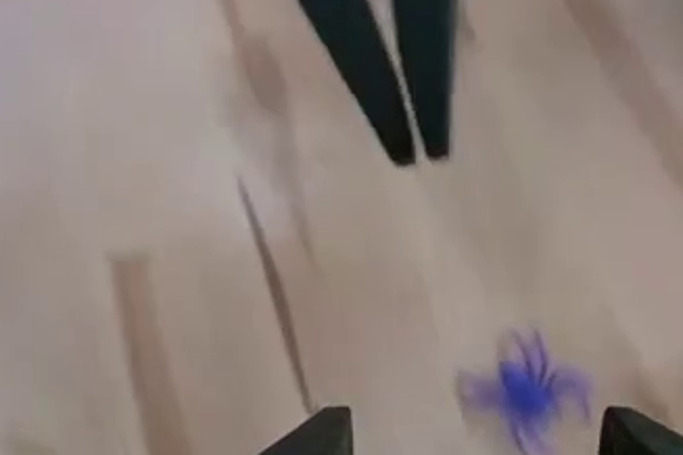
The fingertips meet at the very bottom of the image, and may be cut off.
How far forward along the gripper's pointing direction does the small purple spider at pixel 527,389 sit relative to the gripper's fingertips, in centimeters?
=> About 6.5 cm
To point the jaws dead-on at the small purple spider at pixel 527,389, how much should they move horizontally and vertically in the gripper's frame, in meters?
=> Right: 0.016 m and down: 0.021 m
